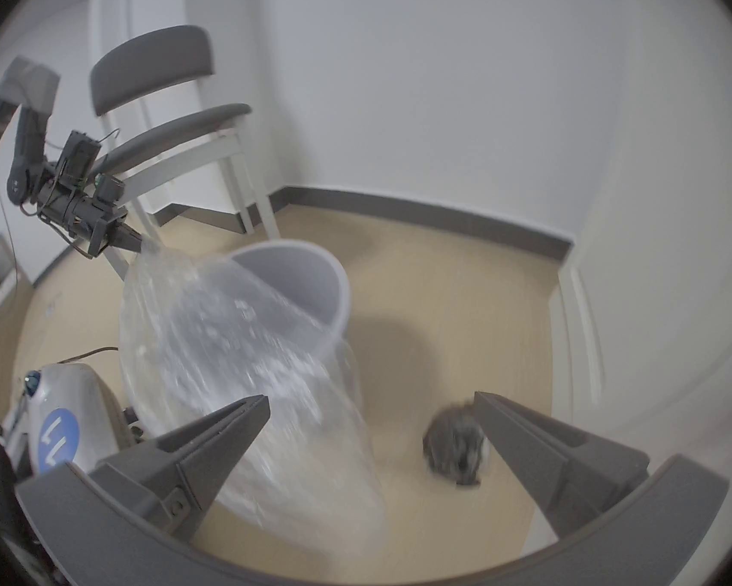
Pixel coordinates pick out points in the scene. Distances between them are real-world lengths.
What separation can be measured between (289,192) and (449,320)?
2.837ft

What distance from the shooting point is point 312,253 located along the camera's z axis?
10.98 inches

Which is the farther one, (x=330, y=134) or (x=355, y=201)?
(x=355, y=201)

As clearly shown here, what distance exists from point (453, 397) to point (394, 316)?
0.694 feet

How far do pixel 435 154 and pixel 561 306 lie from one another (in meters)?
0.527

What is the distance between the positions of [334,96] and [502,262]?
2.451ft

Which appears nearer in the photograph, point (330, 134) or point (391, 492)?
point (391, 492)

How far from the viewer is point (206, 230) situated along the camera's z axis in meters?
0.886

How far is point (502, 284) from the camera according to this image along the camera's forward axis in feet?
1.772

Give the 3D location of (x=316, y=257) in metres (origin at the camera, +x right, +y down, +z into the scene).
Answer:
(-0.062, -0.045, 0.276)

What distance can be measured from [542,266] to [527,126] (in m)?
0.410

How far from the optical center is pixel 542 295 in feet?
1.641

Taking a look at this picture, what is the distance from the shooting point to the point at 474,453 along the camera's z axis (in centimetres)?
18.7

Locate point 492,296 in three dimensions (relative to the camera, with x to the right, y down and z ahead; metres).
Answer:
(0.321, 0.009, 0.516)

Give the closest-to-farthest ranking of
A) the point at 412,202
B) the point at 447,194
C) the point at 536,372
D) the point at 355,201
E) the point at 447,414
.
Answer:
the point at 447,414, the point at 536,372, the point at 447,194, the point at 412,202, the point at 355,201

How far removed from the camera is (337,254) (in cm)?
67.2

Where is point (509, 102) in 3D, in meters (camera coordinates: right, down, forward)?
(0.361, -0.473, 0.380)

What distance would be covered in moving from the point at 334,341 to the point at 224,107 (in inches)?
17.36

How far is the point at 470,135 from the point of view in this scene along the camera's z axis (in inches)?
19.23

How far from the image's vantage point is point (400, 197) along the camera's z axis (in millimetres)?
722

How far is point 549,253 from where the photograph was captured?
0.576 m

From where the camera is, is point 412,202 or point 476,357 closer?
point 476,357

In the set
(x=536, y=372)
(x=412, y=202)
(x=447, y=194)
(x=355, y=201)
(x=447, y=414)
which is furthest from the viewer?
(x=355, y=201)
